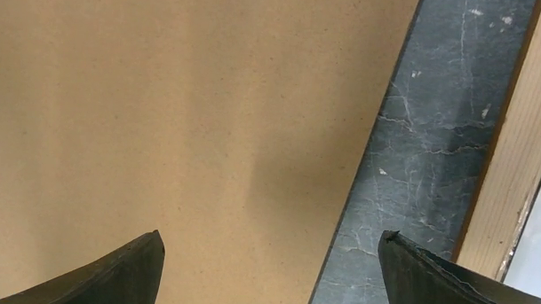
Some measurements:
How far do the arm's fingertips sit from the brown backing board located at (162, 106)?
[a] 6.0 centimeters
[b] 3.3 centimeters
[c] 10.6 centimeters
[c] 10.6 centimeters
